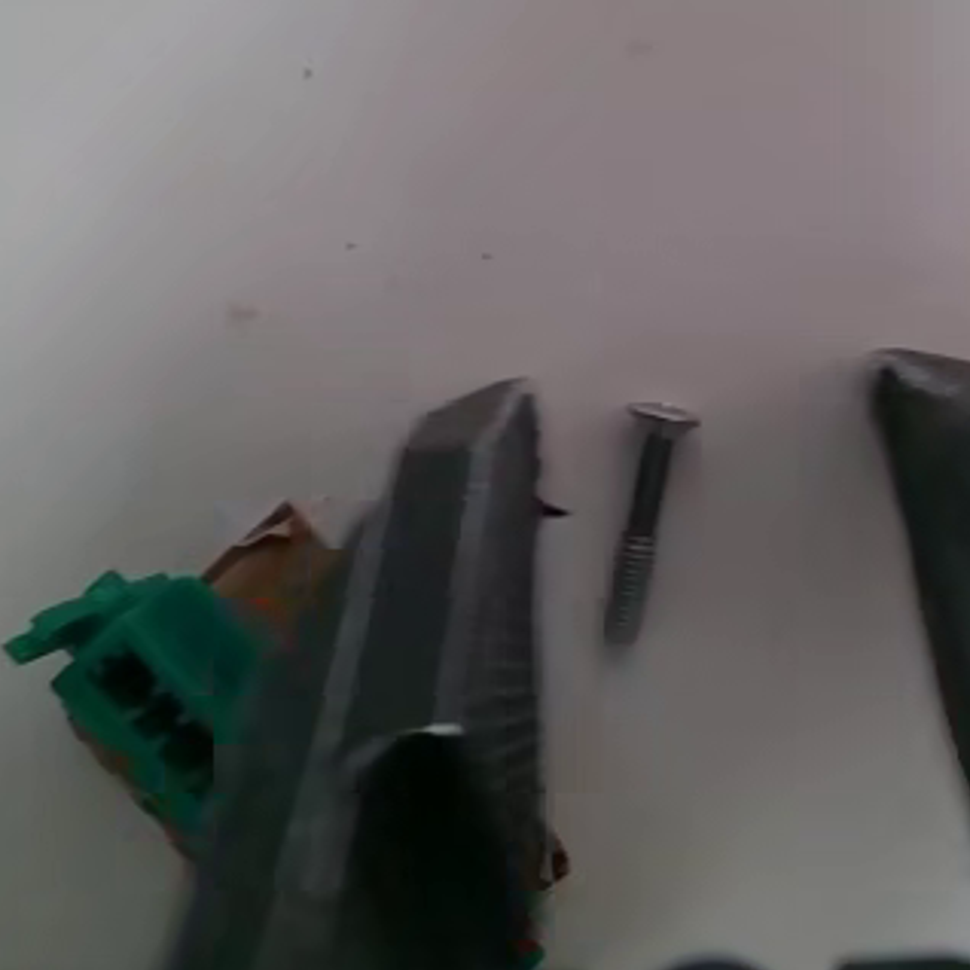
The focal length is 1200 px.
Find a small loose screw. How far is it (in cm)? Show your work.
Location: (651, 513)
Opposite edges: (634, 642), (664, 406)
Span in the image = sqrt((664 - 634)^2 + (642 - 406)^2) = 238 px
Actual span: about 1.9 cm
Depth = focal length * actual span / span in the image = 1200 * 1.9 / 238 = 9.6 cm
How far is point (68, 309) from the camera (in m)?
0.102
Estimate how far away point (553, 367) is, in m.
0.101
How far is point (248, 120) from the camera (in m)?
0.103
